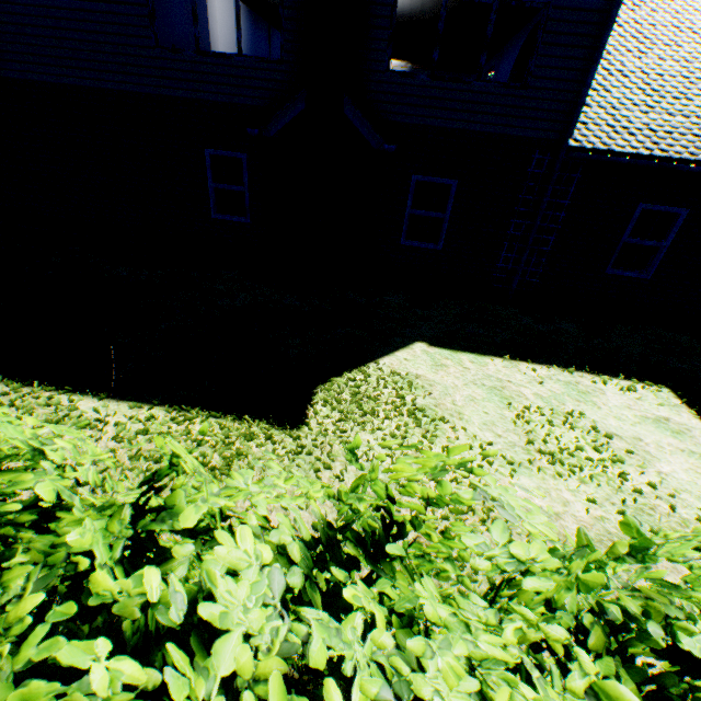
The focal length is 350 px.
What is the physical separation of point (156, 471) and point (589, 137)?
9.47 metres

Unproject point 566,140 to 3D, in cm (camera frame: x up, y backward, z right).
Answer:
(432, -722, 446)

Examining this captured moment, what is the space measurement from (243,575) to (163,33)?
1620 cm

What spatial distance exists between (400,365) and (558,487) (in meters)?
2.87

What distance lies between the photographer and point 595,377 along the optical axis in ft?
21.2

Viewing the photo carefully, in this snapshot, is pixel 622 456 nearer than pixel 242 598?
No

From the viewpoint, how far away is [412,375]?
5930 mm

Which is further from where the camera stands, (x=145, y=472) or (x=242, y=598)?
(x=145, y=472)

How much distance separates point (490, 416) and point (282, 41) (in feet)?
27.3

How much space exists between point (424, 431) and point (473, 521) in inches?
52.8

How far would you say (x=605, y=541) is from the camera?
3723 mm

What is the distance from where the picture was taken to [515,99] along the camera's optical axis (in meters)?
7.10

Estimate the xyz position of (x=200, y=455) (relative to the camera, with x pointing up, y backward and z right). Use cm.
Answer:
(-123, -411, -175)

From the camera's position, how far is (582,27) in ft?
21.1

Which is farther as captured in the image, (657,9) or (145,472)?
(657,9)

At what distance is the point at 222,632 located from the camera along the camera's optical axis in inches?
45.1

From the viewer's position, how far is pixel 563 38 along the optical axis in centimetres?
654

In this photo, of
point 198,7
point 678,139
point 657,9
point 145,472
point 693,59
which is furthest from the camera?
point 198,7

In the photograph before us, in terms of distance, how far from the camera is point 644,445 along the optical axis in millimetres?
5066

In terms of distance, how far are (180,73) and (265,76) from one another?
1.95 metres

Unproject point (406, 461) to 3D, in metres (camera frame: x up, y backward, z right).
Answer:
(-0.46, -1.45, 0.23)

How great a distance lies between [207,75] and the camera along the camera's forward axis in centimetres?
766

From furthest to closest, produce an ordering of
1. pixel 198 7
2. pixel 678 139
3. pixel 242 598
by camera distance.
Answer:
pixel 198 7 > pixel 678 139 > pixel 242 598
